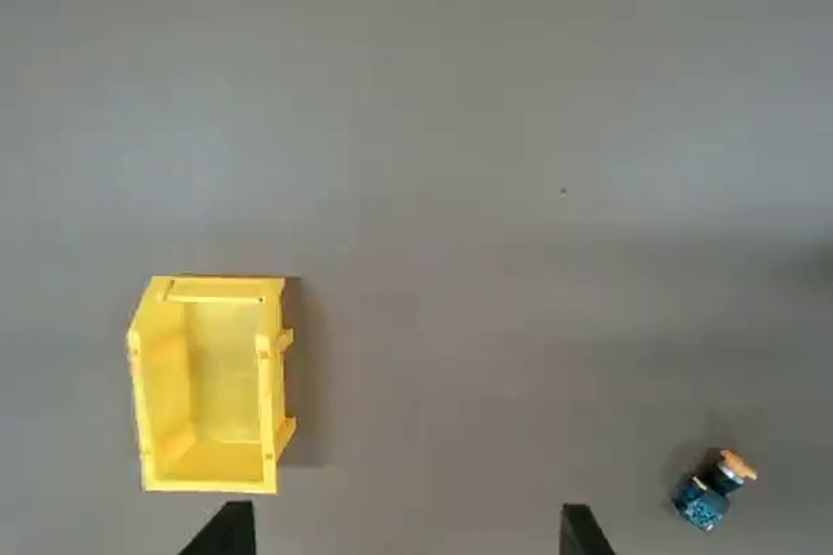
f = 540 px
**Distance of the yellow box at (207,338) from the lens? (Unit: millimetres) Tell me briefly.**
The depth of the yellow box is 501 mm.

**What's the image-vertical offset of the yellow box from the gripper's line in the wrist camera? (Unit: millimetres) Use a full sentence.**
The up/down move of the end effector in its own frame that lines it up with the yellow box is 7 mm up.

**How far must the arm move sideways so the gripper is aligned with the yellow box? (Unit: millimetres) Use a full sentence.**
To be in line with the yellow box, the fingertips should slide 214 mm to the left.

